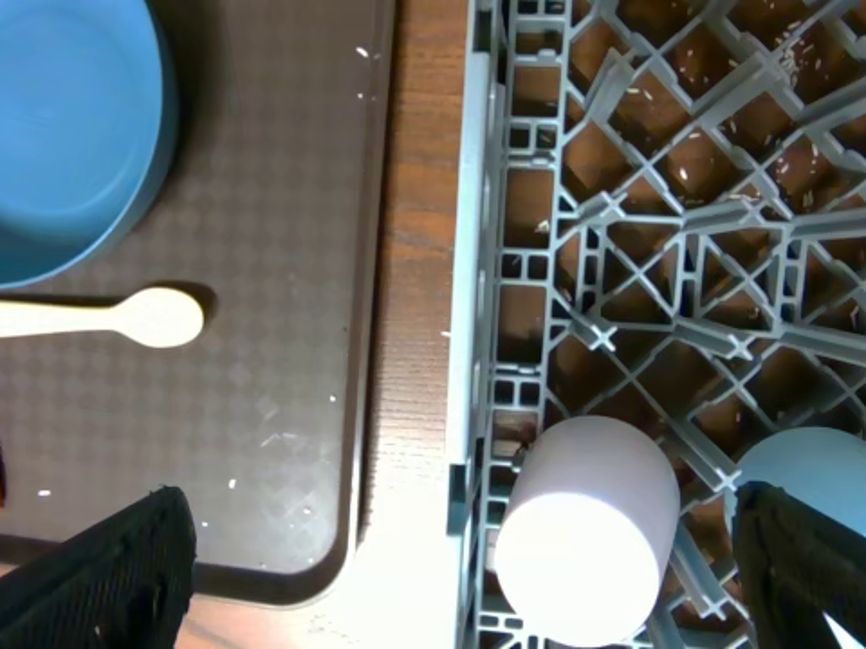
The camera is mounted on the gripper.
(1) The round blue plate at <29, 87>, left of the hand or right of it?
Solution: left
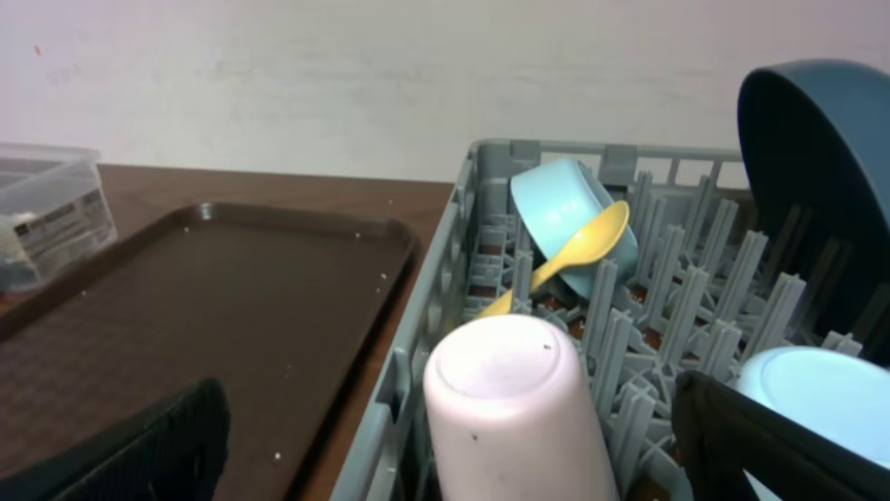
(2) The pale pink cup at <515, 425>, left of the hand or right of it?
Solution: right
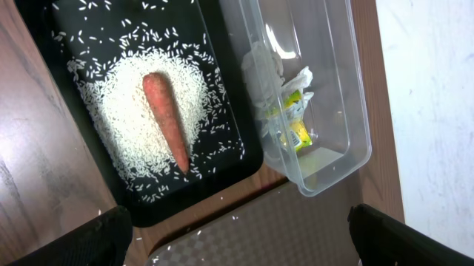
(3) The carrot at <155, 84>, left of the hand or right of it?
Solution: left
